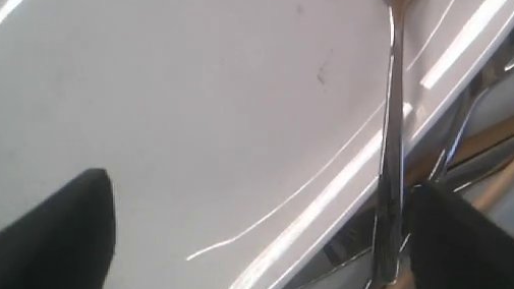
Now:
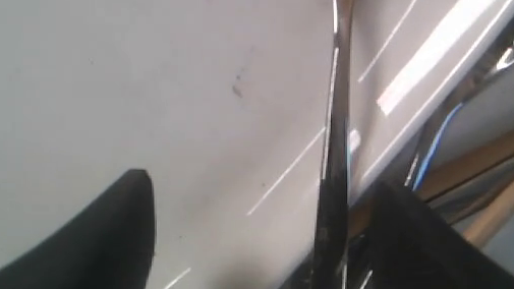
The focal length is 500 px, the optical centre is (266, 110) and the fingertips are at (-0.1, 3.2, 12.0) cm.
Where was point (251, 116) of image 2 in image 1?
[331, 96]
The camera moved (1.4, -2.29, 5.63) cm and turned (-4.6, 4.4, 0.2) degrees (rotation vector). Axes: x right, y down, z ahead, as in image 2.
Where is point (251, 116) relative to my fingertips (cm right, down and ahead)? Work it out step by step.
Same point in image 1: (331, 96)
Lens distortion: small
With the camera's turn undone = (331, 96) rotated by (4.6, -4.4, -0.2) degrees = (292, 56)
Disparity in y = 56 - 116 = -60 px
Pixels from centre = 56 - 110 = -54 px
Depth = (focal length × move down - pixels from centre × move ahead) / disparity = (500 × (-2.29) - (-54) × 5.63) / (-60) = (-1145 - (-304.02)) / (-60) = -840.98 / (-60) = 14.0 cm
Right of the camera = (x - centre x) × depth / focal length = (251 - 266) × 14.0 / 500 = -0.4 cm
Down from the camera = (y - centre y) × depth / focal length = (116 - 110) × 14.0 / 500 = 0.2 cm
Offset = (right, down, depth) - fingertips = (-0.4, 0.2, 14.0) - (-0.1, 3.2, 12.0) = (-0.3, -3.0, 2.0) cm
Is that point where the fingertips would close? no
